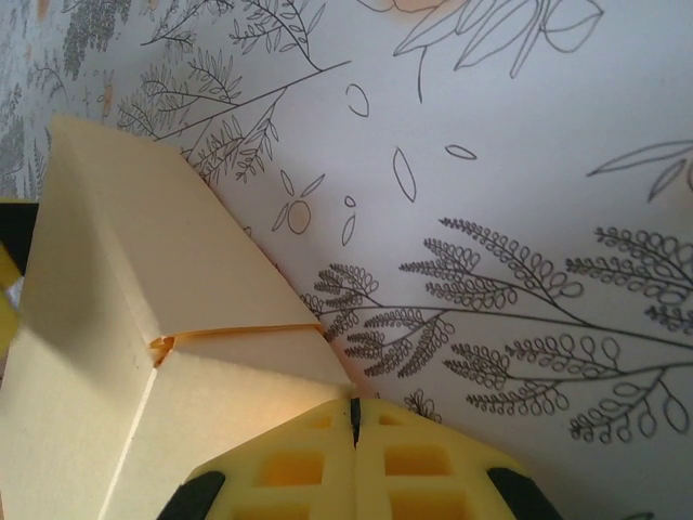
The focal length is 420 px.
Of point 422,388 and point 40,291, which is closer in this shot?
point 422,388

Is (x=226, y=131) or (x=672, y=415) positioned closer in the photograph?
(x=672, y=415)

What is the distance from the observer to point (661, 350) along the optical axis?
6.2 centimetres

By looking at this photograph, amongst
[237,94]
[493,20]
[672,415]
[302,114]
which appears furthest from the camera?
[237,94]

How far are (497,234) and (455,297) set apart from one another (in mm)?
15

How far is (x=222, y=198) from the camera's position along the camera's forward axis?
0.14m

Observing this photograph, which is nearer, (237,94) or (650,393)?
(650,393)

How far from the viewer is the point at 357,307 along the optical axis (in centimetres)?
10.1

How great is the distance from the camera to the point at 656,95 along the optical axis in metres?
0.06

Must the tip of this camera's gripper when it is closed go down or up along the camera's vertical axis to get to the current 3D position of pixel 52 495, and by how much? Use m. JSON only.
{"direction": "down", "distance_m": 0.029}

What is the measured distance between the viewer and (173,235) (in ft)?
0.34

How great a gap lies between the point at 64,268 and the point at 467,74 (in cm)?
11.1

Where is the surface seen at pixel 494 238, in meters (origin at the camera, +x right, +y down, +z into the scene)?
(0.027, -0.004, 0.079)

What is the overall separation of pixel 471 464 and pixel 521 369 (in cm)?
2.0

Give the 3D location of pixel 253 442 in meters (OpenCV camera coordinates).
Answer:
(-0.016, 0.031, 0.071)

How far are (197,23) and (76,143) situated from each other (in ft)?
0.24

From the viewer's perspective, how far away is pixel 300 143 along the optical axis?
0.12 metres

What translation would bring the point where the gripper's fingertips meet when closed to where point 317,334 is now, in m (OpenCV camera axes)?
(-0.009, -0.018, 0.009)

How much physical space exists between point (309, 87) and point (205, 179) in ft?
0.18

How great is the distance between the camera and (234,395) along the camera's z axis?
82 millimetres

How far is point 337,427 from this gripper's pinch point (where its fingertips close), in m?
0.02

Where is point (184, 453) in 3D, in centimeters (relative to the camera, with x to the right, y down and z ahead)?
(-3.4, 4.0, 8.6)

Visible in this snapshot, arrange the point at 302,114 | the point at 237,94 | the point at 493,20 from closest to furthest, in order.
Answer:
the point at 493,20 → the point at 302,114 → the point at 237,94

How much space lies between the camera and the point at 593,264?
0.07 metres

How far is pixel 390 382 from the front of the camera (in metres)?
0.09

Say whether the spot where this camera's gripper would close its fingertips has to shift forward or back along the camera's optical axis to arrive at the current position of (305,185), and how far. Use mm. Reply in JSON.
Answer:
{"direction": "forward", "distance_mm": 21}
